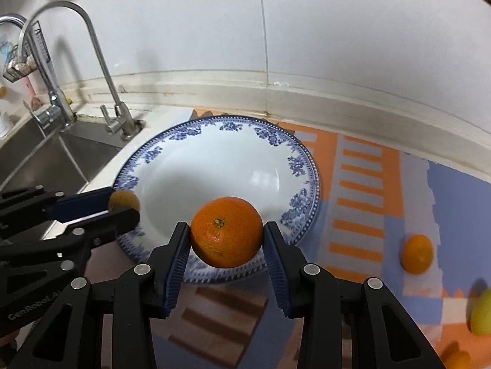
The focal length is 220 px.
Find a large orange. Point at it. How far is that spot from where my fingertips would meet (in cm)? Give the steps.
Where the fingertips would meet: at (228, 229), depth ≈ 12.9 cm
Large orange: at (227, 226), depth ≈ 10.4 cm
Forward = object depth - fingertip depth = 10.4 - 12.9 = -2.5 cm
Right of the fingertips ≈ 0.0 cm
Down from the fingertips ≈ -0.9 cm
Total distance = √(forward² + right² + down²) = √((-2.5)² + 0.0² + (-0.9)²) = 2.7 cm
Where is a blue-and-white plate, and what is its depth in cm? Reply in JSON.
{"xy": [200, 161], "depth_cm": 25.0}
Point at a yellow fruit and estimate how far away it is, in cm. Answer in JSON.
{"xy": [120, 199], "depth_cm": 15.0}
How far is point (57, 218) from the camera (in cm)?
12.4
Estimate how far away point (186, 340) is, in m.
0.122
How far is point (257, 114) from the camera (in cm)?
31.6
